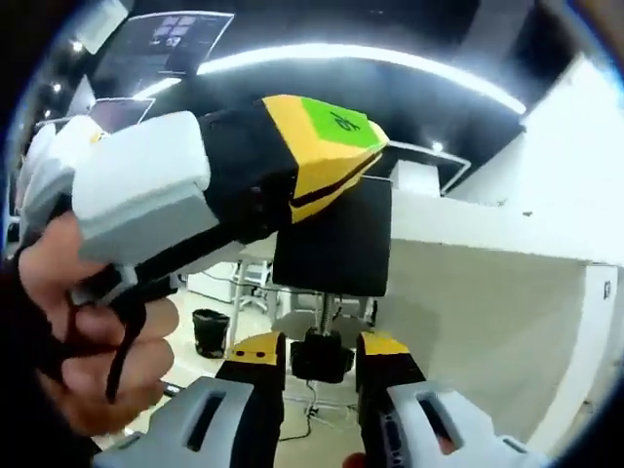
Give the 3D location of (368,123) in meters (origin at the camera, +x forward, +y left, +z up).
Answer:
(0.067, -0.017, 0.041)

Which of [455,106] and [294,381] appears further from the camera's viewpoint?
[455,106]

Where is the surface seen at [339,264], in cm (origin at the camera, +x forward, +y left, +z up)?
(8.4, -0.7, -1.3)

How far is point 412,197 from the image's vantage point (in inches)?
3.59

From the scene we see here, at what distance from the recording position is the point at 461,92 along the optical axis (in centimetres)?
169.8

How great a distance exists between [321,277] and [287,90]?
3058 millimetres

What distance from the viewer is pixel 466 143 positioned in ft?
8.44

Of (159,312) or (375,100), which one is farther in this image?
(375,100)

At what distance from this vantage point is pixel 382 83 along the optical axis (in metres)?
2.02

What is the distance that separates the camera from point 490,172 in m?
2.42

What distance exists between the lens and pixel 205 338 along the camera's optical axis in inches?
42.55

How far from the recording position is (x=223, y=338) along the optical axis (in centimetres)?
116.0

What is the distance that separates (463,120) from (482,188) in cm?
123.8

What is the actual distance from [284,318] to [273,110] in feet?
3.53

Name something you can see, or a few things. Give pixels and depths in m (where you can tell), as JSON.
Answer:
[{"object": "black bin", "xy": [210, 331], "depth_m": 1.092}, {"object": "white partition", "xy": [487, 302]}, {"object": "black office chair", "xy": [331, 244], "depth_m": 0.085}]

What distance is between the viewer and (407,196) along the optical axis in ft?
0.30

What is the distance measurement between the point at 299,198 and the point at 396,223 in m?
0.05

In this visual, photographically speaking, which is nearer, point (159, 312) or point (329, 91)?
point (159, 312)
